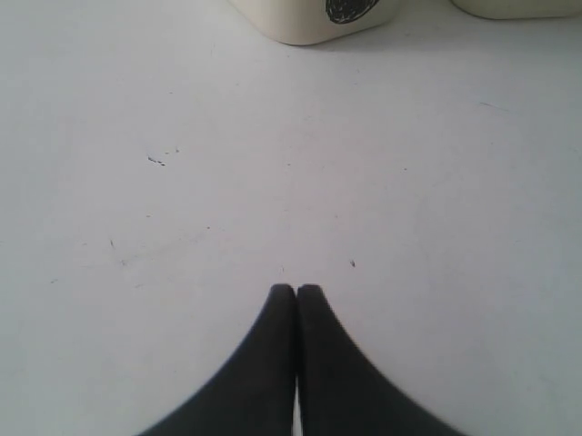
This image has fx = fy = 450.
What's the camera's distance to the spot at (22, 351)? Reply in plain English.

From where the picture was taken, the spot at (22, 351) is about 19.2 centimeters away.

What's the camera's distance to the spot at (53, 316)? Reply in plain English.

From where the picture was taken, the spot at (53, 316) is about 20.4 centimeters away.

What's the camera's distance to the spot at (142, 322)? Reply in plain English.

From where the picture was taken, the spot at (142, 322) is about 20.3 centimeters away.

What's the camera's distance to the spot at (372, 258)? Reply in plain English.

From where the picture was taken, the spot at (372, 258) is about 23.4 centimeters away.

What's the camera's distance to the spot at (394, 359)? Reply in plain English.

From where the picture was taken, the spot at (394, 359) is about 19.9 centimeters away.

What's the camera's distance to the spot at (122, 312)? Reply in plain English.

From where the picture was taken, the spot at (122, 312) is about 20.7 centimeters away.

